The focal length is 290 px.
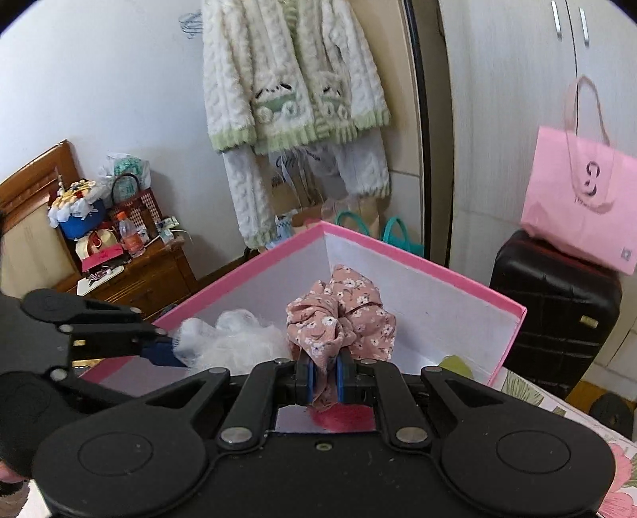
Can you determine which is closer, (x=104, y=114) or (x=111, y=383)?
(x=111, y=383)

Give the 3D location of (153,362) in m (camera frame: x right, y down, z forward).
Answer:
(-0.104, 0.048, 0.155)

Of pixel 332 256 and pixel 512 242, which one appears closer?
pixel 332 256

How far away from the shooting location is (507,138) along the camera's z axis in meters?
0.589

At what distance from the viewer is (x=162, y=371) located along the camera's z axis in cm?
22.0

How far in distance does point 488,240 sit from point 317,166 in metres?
0.795

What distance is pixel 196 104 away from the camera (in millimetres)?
1071

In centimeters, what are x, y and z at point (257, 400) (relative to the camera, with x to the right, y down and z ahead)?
(-1.7, 3.1, 7.2)

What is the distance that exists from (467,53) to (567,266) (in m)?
0.577

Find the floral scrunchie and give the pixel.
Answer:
(342,318)

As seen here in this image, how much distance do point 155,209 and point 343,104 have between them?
0.831 metres

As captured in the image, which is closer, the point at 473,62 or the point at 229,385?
the point at 229,385

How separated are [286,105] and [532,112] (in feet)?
2.111

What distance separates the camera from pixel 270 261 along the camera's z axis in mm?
263

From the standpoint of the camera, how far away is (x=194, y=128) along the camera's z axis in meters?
1.122

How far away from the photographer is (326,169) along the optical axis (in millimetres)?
1254

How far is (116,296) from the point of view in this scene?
0.873 meters

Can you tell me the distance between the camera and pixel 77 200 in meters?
0.757
